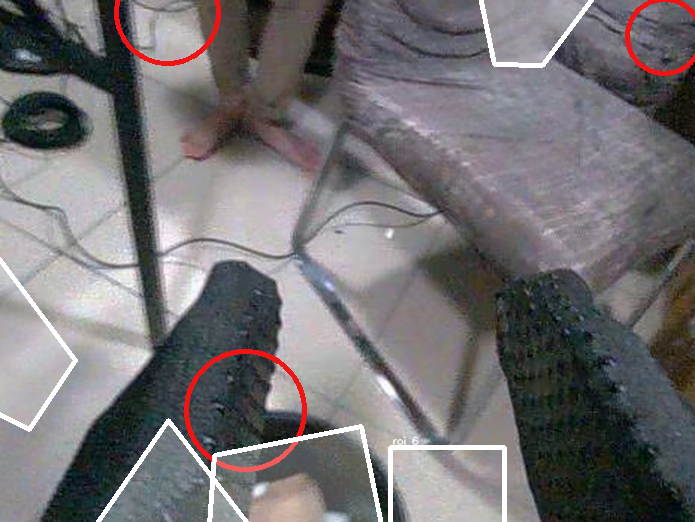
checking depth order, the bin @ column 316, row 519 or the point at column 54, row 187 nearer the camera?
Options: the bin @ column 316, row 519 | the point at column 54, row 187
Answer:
the bin @ column 316, row 519
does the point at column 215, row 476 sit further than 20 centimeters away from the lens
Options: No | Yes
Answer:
No
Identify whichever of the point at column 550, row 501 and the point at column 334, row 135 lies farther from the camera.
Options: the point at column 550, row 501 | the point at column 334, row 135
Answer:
the point at column 334, row 135
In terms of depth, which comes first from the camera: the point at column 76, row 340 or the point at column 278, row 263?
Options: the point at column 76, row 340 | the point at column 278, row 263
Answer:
the point at column 76, row 340
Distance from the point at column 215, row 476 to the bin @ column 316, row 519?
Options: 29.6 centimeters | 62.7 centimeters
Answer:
62.7 centimeters
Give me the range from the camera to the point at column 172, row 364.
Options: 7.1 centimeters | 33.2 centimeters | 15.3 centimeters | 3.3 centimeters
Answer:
7.1 centimeters
